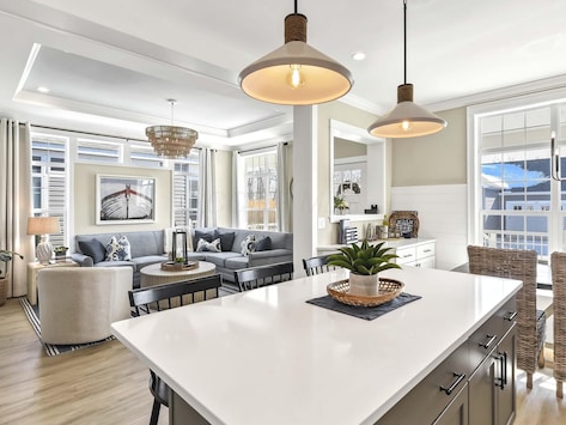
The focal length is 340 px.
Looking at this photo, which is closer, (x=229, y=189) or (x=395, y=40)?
(x=395, y=40)

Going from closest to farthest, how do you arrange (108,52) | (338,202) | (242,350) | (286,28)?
1. (242,350)
2. (286,28)
3. (108,52)
4. (338,202)

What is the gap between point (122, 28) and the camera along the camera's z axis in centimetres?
223

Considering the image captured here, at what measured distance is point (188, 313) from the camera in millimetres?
1463

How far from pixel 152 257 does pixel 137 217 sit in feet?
3.44

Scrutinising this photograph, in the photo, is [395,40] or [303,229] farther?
[303,229]

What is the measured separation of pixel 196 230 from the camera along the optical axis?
6.75m

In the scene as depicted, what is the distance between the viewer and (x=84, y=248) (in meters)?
5.23

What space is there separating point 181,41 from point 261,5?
0.70 metres

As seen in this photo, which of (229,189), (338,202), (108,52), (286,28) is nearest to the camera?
(286,28)

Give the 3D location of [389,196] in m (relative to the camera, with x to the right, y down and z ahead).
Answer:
(1.53, -0.23, 4.86)

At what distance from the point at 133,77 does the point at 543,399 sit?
15.6 ft

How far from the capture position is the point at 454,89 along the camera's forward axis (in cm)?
391

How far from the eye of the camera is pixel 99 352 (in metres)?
3.13

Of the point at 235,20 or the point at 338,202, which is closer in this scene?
the point at 235,20

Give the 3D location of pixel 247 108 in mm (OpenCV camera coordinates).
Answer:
(-551, -1610, 5171)

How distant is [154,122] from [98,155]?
124 centimetres

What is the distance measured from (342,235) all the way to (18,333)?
3603 millimetres

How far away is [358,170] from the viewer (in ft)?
17.3

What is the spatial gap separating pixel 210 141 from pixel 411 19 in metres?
5.09

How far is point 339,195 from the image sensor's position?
545 cm

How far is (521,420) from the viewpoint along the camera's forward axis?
2216 mm

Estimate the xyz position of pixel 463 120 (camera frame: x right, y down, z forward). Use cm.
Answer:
(228, -117, 425)
